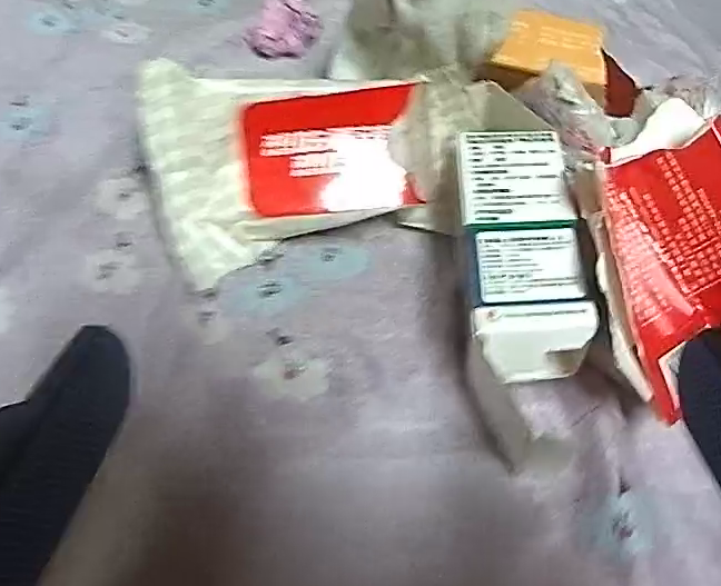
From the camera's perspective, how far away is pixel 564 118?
225 millimetres

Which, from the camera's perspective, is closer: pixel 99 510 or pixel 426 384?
pixel 99 510

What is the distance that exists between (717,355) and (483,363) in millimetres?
93

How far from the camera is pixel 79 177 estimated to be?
23.1 cm

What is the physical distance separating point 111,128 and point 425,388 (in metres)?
0.154

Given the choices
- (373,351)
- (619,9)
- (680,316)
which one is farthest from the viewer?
(619,9)

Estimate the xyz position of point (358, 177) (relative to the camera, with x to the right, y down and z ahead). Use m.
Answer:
(-0.001, -0.037, 0.220)

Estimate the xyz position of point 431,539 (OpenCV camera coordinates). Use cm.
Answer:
(1.8, 6.8, 17.9)

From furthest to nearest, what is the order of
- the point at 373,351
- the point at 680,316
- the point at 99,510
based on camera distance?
the point at 373,351 > the point at 680,316 > the point at 99,510

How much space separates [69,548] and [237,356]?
77 mm

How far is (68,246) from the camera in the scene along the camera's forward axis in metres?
0.214

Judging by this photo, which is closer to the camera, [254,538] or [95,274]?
[254,538]

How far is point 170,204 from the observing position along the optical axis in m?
0.209

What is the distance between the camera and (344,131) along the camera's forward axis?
216 mm

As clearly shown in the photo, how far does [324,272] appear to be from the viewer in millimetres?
229

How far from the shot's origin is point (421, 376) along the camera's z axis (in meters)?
0.211

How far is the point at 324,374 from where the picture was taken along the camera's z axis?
0.675 ft

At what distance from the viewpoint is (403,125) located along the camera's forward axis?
0.217m

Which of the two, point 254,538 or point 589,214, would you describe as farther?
point 589,214

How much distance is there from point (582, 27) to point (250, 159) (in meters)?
0.140

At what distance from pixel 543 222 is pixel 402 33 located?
8.2cm

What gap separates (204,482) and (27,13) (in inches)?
9.40

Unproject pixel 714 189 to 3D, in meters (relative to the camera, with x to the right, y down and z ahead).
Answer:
(0.111, -0.028, 0.193)
